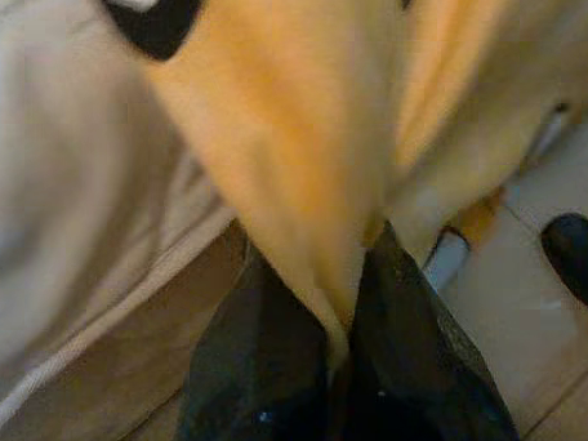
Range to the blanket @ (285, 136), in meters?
0.061
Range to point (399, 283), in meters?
0.068
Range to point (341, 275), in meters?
0.066
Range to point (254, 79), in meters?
0.060
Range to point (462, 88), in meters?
0.090
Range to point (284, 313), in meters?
0.063
